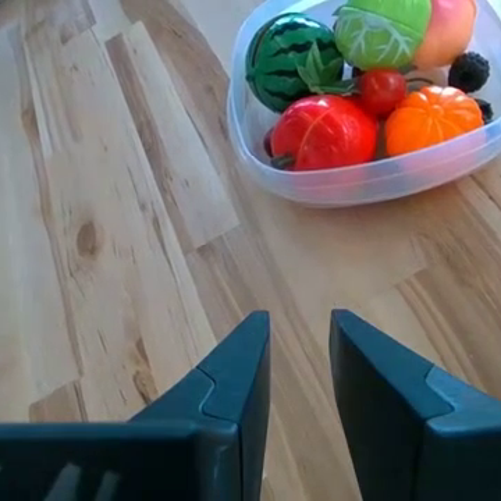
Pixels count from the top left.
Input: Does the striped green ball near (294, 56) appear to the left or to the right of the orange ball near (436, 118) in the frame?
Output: left
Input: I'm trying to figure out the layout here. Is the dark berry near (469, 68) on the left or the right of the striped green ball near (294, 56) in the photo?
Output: right
